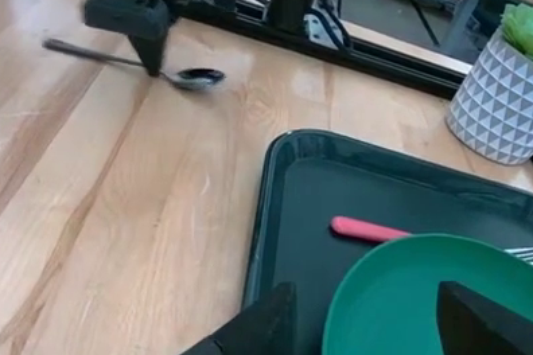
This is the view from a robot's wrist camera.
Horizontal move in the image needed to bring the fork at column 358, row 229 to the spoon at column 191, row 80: left.
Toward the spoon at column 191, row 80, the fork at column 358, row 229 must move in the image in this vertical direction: up.
